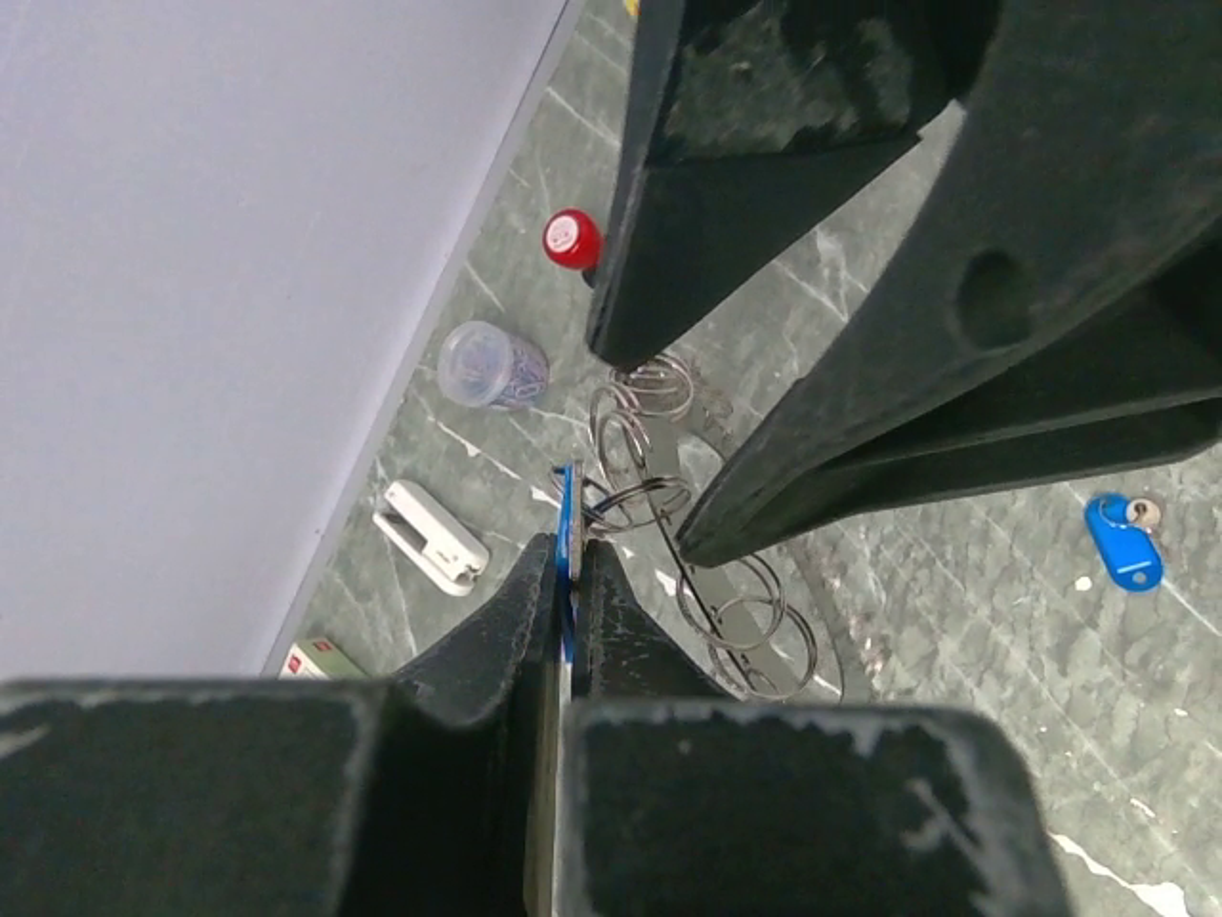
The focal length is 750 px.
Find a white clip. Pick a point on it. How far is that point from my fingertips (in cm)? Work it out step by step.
Where the fingertips would meet: at (615, 558), depth ≈ 14.9 cm
White clip: at (413, 520), depth ≈ 56.3 cm
Forward = object depth − fingertip depth = 56.3 − 14.9 = 41.4 cm
Right of the fingertips ≈ -14.9 cm
Down from the fingertips ≈ 2.4 cm
Straight-line distance = √(forward² + right² + down²) = √(41.4² + (-14.9)² + 2.4²) = 44.1 cm
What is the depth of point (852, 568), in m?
0.429
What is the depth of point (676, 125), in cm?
10.7
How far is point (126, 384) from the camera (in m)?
0.482
